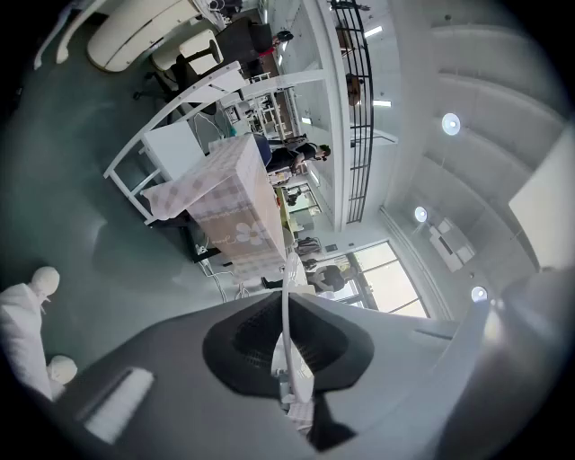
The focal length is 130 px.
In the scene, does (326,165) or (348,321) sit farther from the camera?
(326,165)

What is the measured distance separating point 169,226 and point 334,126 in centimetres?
374.5

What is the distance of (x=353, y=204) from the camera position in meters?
4.872

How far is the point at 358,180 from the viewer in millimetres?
4173

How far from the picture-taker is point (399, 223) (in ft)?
14.988

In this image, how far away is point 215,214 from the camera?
0.516 metres

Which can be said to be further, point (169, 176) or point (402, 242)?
point (402, 242)

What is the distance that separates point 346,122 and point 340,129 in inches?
8.80

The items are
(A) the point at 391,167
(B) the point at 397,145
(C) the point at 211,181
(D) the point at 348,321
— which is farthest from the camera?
(A) the point at 391,167

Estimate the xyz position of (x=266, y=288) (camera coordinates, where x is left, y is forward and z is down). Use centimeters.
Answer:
(35.8, 223.3, 108.3)

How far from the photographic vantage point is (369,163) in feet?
12.192

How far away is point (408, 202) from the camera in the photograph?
176.42 inches

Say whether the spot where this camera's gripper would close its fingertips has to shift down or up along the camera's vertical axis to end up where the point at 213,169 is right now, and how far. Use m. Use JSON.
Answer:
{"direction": "up", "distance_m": 0.253}

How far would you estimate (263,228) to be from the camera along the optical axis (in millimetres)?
610

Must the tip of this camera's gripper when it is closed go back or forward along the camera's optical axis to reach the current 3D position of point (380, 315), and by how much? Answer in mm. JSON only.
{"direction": "back", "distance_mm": 52}

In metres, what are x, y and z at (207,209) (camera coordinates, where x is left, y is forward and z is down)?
(0.319, 0.498, -0.068)

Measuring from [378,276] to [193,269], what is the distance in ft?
18.030

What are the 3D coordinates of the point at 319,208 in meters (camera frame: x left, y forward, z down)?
(-1.525, 6.277, -0.842)

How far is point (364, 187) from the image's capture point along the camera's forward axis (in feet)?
14.369

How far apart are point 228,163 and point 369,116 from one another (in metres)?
4.479

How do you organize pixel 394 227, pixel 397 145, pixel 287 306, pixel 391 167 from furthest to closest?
pixel 394 227 > pixel 391 167 > pixel 397 145 > pixel 287 306

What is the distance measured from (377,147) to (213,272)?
5.102 meters

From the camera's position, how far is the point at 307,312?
0.257 ft

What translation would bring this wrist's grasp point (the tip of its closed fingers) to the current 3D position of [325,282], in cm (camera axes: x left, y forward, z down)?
(-58.9, 186.2, 81.0)

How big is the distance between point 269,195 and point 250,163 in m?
0.367

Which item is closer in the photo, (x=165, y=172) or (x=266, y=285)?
(x=165, y=172)

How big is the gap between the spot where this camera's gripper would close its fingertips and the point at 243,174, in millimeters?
467
